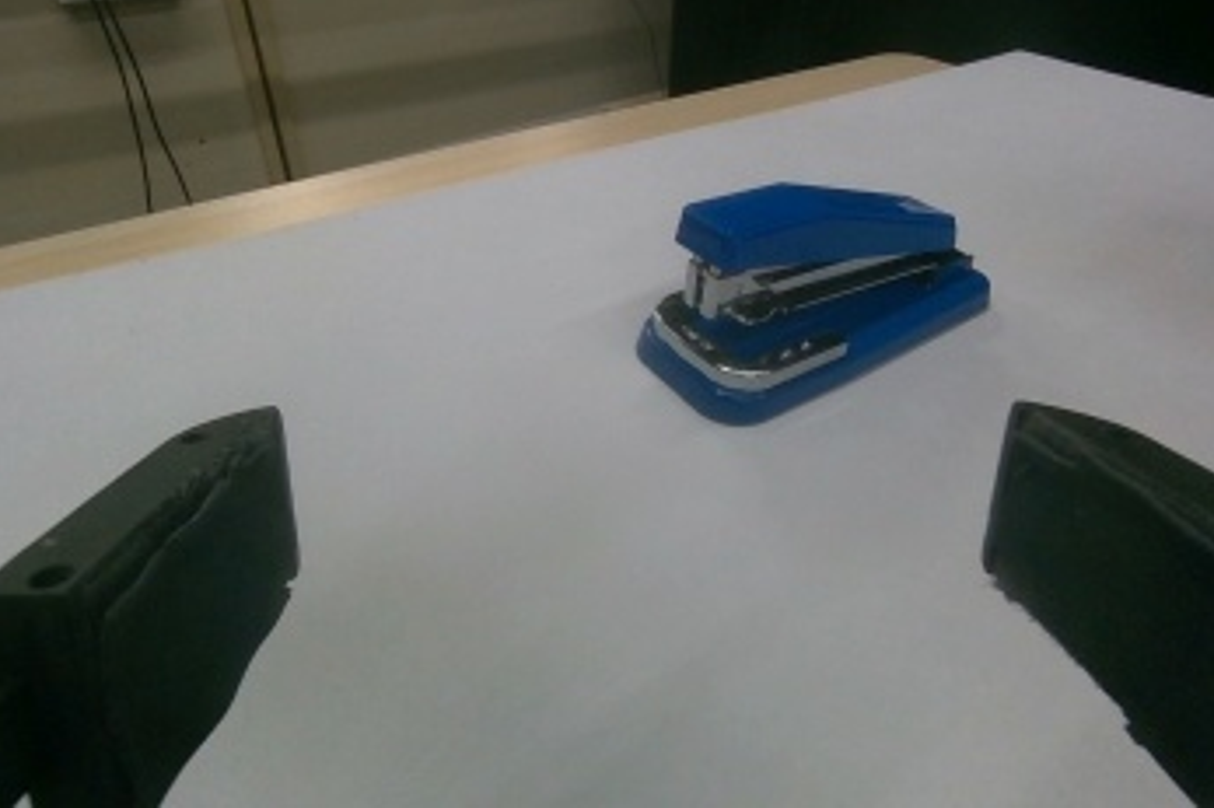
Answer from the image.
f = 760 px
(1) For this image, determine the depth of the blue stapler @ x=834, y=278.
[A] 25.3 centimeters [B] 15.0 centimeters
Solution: A
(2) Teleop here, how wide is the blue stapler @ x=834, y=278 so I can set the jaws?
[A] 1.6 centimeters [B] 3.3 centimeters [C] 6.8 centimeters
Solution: C
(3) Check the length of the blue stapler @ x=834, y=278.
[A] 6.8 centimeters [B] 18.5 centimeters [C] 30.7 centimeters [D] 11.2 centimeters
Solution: D
